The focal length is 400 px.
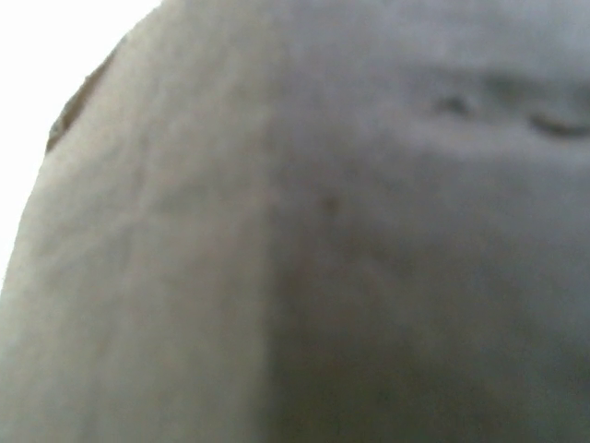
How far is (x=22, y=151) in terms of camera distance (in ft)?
0.45

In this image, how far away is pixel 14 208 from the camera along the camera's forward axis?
139mm

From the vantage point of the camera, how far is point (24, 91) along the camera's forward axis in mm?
133

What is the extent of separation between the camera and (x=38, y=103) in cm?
13.5

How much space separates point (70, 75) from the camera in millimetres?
136
